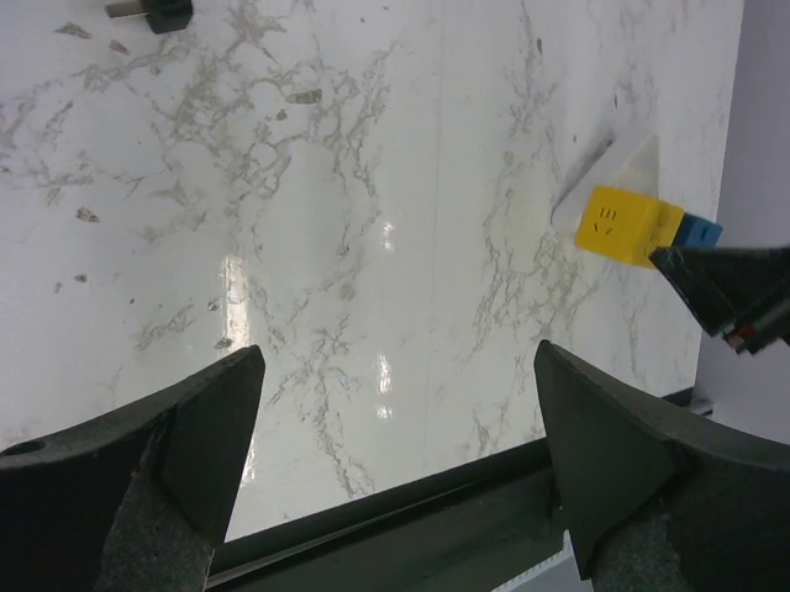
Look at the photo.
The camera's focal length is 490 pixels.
Q: If you pull the blue cube block at x=698, y=231 toward the centre of the photo, on which side of it are you, left or right? Answer in JSON.
A: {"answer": "left"}
Q: If the camera pans steadily, which direction, left or right, keeps the blue cube block at x=698, y=231 in view the longest? Answer in JSON.
A: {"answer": "right"}
